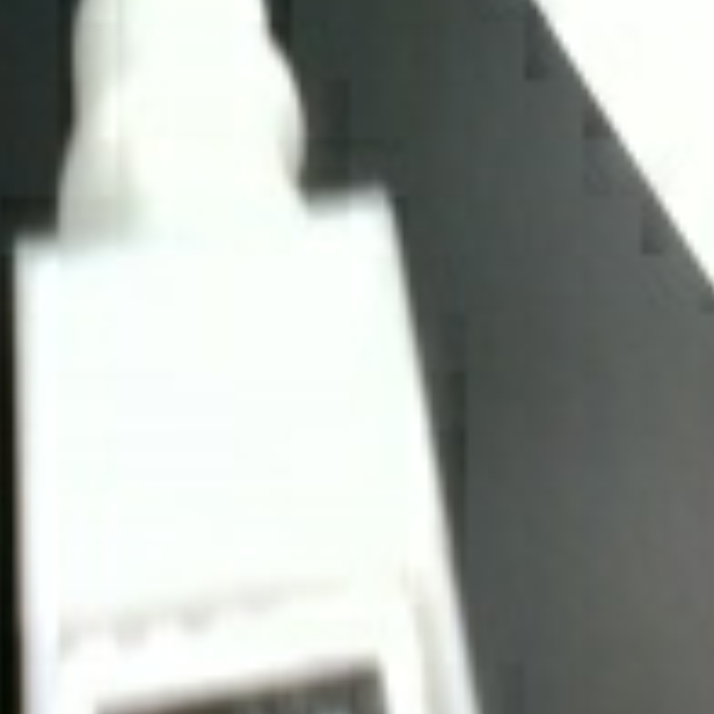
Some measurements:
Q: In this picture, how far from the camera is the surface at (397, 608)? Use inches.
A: 3.2 in
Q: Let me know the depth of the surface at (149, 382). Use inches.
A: 3.3 in
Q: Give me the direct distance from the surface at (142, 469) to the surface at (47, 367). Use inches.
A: 0.3 in
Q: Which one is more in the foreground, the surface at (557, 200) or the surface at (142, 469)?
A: The surface at (142, 469)
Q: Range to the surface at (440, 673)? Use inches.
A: 3.1 in
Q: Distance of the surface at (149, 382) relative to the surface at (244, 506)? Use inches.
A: 0.4 in
